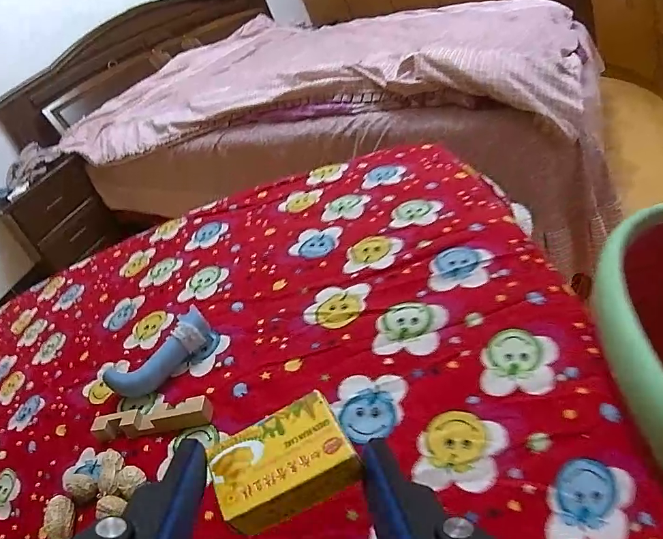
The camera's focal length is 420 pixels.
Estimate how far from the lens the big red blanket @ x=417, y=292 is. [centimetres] Around 22.9 cm.
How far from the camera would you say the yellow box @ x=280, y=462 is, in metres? Maybe 0.101 m.
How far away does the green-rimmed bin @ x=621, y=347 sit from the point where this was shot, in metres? About 0.146 m from the camera.
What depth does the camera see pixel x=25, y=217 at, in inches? About 56.8 in from the camera.
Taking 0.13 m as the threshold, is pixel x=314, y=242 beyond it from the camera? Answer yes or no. Yes
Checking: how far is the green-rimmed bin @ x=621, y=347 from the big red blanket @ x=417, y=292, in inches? 4.5 in
